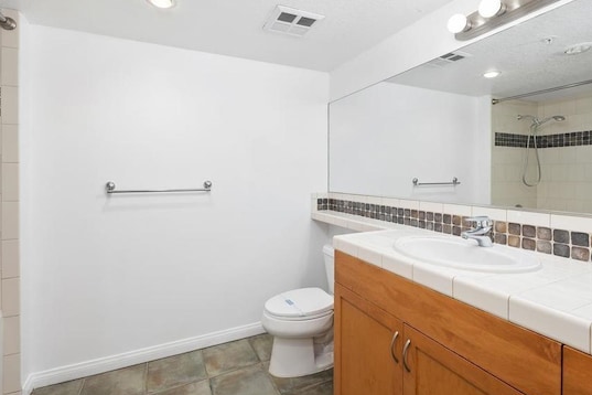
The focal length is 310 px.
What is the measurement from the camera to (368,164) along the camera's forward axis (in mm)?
2228

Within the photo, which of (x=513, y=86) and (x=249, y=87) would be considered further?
(x=249, y=87)

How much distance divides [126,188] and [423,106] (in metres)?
1.84

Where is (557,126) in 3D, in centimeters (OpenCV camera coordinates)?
(100, -27, 120)

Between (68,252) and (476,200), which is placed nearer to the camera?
(476,200)

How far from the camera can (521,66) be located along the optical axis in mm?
1302

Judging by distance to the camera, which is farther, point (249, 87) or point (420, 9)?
point (249, 87)

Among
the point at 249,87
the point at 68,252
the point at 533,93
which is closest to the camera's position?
the point at 533,93

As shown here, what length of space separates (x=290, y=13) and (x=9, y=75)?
4.67 ft

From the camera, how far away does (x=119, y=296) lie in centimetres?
191

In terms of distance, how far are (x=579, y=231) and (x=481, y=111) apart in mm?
690

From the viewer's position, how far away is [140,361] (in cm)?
195

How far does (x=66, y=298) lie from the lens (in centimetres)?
180

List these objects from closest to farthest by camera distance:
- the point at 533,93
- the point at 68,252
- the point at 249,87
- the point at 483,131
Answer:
the point at 533,93
the point at 483,131
the point at 68,252
the point at 249,87

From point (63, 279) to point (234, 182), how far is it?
3.70 ft

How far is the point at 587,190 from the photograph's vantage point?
43.1 inches

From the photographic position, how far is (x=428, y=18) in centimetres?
161

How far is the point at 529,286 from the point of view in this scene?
811 millimetres

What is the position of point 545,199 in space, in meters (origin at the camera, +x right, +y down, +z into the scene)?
(0.96, 0.01, 1.20)

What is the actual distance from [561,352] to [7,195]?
7.24 feet

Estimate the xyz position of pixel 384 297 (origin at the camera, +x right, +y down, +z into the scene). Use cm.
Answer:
(32, 36, 112)

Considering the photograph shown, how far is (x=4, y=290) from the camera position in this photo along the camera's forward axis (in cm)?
157

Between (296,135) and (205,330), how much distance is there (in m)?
1.53
